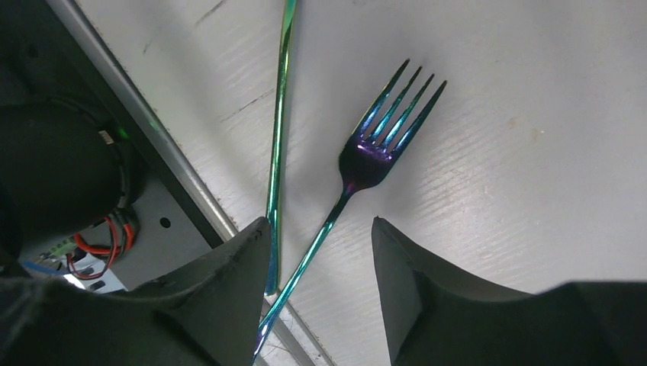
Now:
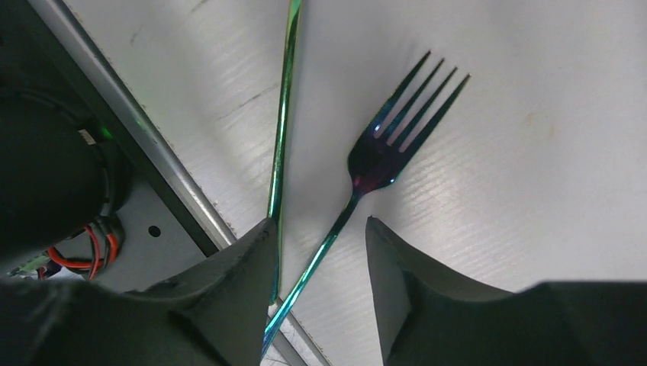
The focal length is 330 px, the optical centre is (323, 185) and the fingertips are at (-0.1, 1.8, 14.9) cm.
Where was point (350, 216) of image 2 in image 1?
[341, 213]
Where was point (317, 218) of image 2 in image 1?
[312, 213]
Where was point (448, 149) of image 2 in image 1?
[433, 150]
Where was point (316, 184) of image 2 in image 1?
[311, 182]
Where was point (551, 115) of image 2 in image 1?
[532, 119]
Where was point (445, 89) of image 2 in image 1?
[425, 94]
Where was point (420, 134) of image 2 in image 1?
[405, 136]
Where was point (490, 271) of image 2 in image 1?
[489, 263]
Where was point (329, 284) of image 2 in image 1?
[325, 275]
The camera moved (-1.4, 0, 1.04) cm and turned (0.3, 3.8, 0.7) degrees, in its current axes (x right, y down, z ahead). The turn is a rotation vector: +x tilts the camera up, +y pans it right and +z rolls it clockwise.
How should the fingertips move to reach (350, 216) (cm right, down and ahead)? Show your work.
In image 1: (341, 213)
Lens distortion: small
With the camera's turn undone = (341, 213) rotated by (-0.3, -3.8, -0.7) degrees = (319, 215)
Shift in x = 319 - 350 = -31 px
Pixels from centre = 319 - 323 = -4 px
Depth = (focal length * move right - pixels from centre * move ahead) / shift = (330 * (-1.4) - (-4) * 1.04) / (-31) = (-462 - (-4.16)) / (-31) = -457.84 / (-31) = 14.8 cm
Right of the camera = (x - centre x) * depth / focal length = (350 - 323) * 14.8 / 330 = 1.2 cm
Down from the camera = (y - centre y) * depth / focal length = (216 - 185) * 14.8 / 330 = 1.4 cm
Offset = (right, down, depth) - fingertips = (1.2, 1.4, 14.8) - (-0.1, 1.8, 14.9) = (1.3, -0.4, -0.1) cm
Between the fingers? yes
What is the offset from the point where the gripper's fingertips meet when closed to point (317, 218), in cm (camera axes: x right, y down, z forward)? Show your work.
In image 1: (312, 213)
Lens distortion: small
With the camera's turn undone = (312, 213) rotated by (-0.3, -3.8, -0.7) degrees = (290, 215)
Shift in x = 290 - 317 = -27 px
Pixels from centre = 290 - 323 = -33 px
Depth = (focal length * move right - pixels from centre * move ahead) / shift = (330 * (-1.4) - (-33) * 1.04) / (-27) = (-462 - (-34.32)) / (-27) = -427.68 / (-27) = 15.8 cm
Right of the camera = (x - centre x) * depth / focal length = (317 - 323) * 15.8 / 330 = -0.3 cm
Down from the camera = (y - centre y) * depth / focal length = (218 - 185) * 15.8 / 330 = 1.6 cm
Offset = (right, down, depth) - fingertips = (-0.3, 1.6, 15.8) - (-0.1, 1.8, 14.9) = (-0.2, -0.2, 0.9) cm
Between the fingers? maybe
